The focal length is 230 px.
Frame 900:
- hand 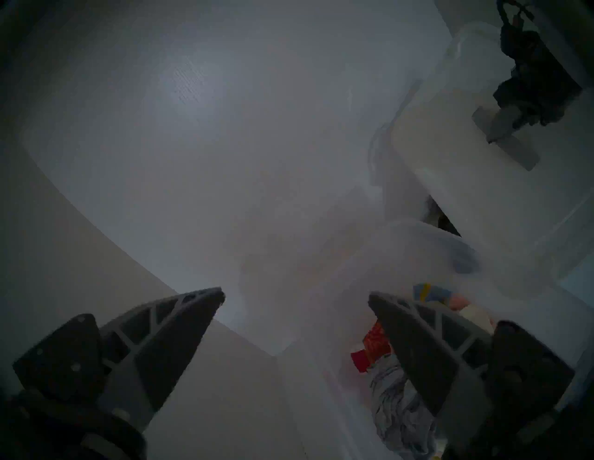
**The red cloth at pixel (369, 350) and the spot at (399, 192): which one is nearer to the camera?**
the red cloth at pixel (369, 350)

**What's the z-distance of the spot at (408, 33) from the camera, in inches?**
Close to 17.5in.

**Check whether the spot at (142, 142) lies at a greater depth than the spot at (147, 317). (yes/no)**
Yes.

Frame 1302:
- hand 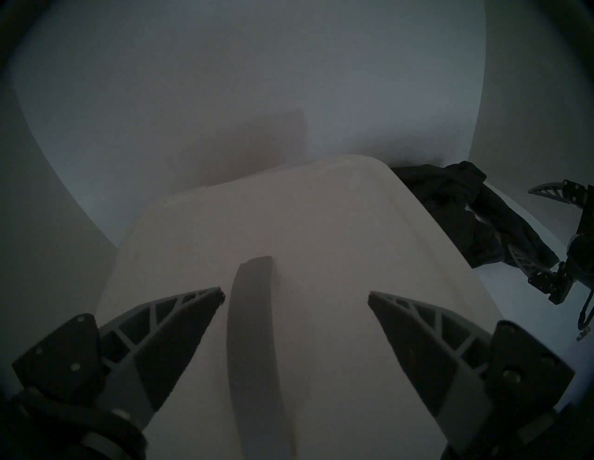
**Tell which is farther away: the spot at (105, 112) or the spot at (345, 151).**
I think the spot at (345, 151).

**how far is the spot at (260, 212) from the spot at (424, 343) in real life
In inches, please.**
Straight line: 7.3in.

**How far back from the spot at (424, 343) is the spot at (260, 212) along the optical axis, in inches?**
I'd say 6.2in.

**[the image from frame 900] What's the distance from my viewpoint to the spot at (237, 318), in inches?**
Maybe 22.1in.

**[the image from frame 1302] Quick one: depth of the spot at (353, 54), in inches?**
Maybe 14.4in.

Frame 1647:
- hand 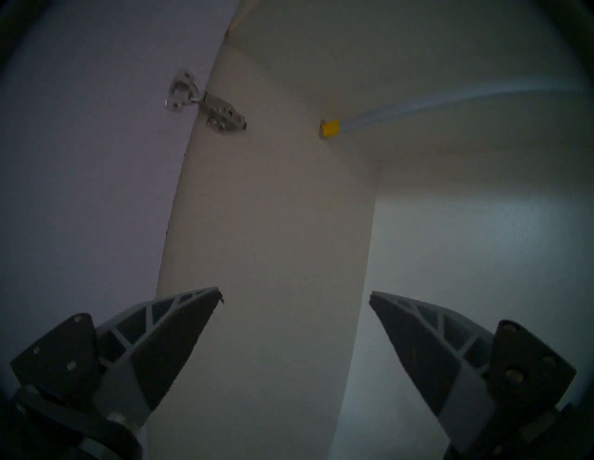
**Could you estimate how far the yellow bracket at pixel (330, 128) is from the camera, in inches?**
Roughly 17.1in.

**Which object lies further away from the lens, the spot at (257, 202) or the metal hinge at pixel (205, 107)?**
the spot at (257, 202)

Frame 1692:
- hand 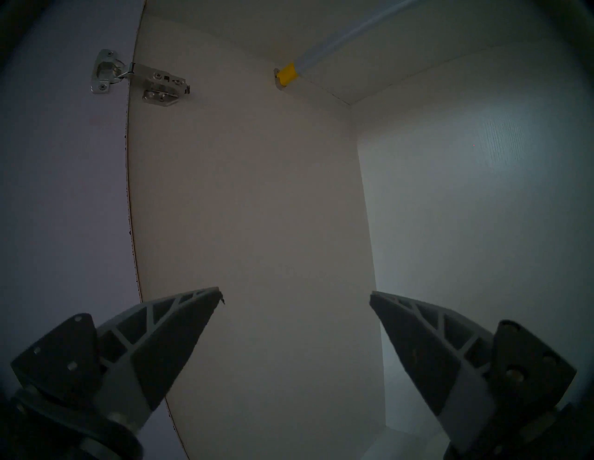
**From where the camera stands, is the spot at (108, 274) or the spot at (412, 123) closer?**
The spot at (108, 274) is the nearer one.

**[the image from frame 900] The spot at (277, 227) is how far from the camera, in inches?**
Close to 20.2in.

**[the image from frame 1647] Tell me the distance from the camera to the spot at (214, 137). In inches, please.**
Looks like 12.4in.

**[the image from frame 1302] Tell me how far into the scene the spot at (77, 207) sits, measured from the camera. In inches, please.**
I'd estimate 15.1in.

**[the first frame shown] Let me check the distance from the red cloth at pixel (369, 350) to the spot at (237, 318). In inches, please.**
About 12.8in.

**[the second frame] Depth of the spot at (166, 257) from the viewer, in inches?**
The camera is 8.0in from the spot at (166, 257).

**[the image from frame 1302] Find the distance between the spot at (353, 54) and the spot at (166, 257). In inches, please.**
17.2in

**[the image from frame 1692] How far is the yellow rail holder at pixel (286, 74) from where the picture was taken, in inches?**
About 14.4in from the camera.

